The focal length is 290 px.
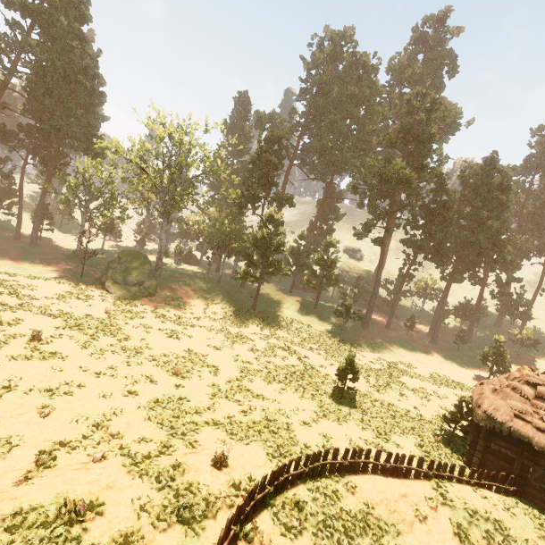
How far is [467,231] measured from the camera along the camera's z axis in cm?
4196

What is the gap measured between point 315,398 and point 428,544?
9367mm

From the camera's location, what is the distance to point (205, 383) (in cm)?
1912

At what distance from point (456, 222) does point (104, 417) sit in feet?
176

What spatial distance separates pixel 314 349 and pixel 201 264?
124 ft

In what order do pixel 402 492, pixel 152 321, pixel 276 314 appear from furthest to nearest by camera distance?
pixel 276 314
pixel 152 321
pixel 402 492

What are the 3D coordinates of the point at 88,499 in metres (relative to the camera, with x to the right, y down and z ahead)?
(-5.19, 6.38, 8.09)

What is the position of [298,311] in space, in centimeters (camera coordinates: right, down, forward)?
(393, 585, 4319)

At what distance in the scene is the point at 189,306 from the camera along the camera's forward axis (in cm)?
3506

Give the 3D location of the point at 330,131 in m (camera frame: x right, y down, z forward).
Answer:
(11.24, -27.58, 55.69)

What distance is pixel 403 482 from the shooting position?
14.6 meters

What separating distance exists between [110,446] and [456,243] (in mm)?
51837

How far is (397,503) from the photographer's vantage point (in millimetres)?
13532

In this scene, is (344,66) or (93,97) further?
(344,66)

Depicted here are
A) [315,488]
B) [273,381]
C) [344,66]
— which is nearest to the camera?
[315,488]

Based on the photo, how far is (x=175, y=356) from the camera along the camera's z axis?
22.1m

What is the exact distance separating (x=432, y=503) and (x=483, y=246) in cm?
4127

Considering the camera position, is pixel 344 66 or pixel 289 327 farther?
pixel 344 66

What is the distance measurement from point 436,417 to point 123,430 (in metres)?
22.7

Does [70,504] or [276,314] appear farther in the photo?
[276,314]

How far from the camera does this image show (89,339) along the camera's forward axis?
20109mm

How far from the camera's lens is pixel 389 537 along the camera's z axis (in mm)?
12370

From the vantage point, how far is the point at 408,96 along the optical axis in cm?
4193
